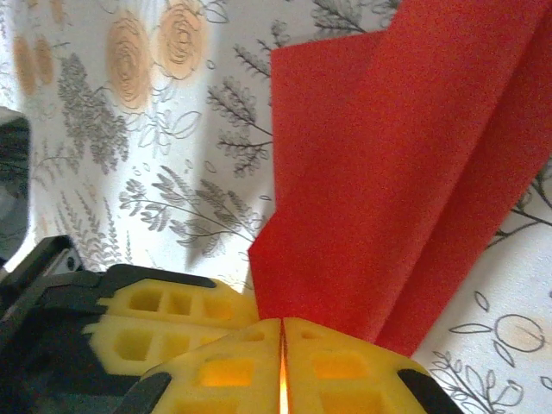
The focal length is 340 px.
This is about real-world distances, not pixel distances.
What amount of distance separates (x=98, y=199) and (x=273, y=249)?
0.144m

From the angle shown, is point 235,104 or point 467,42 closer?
point 467,42

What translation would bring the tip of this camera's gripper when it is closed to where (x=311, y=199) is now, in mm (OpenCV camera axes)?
(9, -38, 7)

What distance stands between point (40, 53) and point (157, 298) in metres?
0.198

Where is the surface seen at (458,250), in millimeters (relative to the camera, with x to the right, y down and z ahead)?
(41, 10, 77)

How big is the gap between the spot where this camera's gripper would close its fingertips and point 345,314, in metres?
0.020

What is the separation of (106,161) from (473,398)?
0.194 metres

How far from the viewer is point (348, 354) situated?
2.77 inches

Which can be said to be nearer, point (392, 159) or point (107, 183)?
point (392, 159)

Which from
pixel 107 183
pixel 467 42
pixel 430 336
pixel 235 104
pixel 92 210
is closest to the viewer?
pixel 467 42

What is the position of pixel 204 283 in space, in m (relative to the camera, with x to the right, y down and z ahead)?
(-0.028, 0.029, 0.127)

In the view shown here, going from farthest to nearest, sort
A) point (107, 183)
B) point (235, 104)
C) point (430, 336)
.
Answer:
point (107, 183), point (235, 104), point (430, 336)

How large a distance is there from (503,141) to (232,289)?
0.323ft

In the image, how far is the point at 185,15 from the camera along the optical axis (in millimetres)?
121

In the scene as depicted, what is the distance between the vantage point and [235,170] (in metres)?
0.122

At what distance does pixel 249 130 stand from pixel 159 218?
0.251 feet

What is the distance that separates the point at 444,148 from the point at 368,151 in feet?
0.059

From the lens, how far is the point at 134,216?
7.12 inches

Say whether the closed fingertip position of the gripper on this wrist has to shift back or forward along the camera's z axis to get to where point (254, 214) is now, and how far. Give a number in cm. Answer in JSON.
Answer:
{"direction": "forward", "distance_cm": 2.8}

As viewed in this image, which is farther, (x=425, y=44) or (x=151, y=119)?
(x=151, y=119)

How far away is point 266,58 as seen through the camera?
0.102 metres

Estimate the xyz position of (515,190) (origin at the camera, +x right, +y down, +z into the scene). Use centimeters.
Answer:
(4.9, -0.3, 6.8)

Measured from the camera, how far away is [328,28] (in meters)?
0.088

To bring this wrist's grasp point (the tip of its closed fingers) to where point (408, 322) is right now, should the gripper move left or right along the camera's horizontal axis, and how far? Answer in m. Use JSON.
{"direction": "right", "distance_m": 0.033}

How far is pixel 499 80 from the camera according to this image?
65 millimetres

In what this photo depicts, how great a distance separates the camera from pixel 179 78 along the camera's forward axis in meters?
0.131

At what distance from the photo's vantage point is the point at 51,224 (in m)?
0.281
